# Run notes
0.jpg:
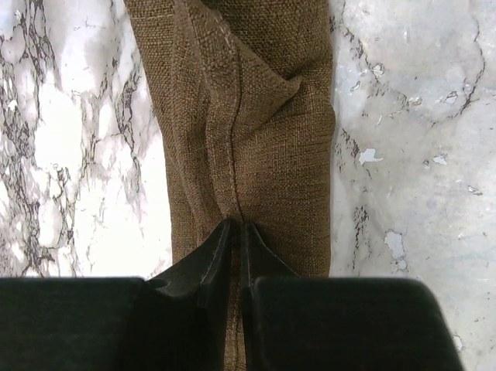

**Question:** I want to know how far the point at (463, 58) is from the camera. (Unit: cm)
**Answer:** 11.3

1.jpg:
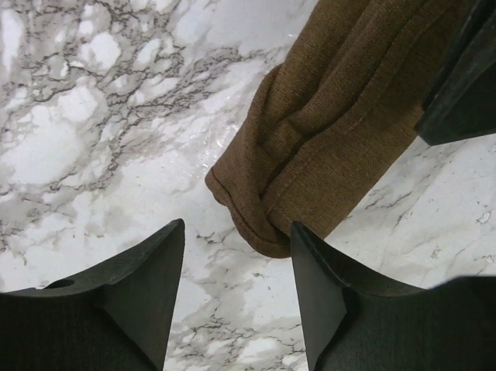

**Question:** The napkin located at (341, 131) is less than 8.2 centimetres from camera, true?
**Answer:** Nope

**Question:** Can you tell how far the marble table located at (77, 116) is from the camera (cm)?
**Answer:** 22.2

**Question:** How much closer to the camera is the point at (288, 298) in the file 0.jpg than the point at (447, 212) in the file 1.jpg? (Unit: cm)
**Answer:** 16.1

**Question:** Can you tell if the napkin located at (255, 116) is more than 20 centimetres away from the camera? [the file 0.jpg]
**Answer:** Nope

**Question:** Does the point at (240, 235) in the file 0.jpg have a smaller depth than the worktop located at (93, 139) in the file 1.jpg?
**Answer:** Yep

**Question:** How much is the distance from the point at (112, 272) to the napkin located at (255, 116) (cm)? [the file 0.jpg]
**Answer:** 14.9

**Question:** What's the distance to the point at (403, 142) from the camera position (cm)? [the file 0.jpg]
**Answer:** 12.6

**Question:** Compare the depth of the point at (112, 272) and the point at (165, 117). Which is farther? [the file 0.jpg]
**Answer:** point at (112, 272)

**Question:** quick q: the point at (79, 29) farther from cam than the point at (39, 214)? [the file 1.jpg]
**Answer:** Nope

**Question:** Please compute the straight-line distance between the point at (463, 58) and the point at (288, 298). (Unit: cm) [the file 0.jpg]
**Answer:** 12.7

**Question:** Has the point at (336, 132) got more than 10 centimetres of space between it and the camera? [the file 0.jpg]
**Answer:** Yep

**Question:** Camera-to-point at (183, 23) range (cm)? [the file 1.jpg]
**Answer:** 18.8

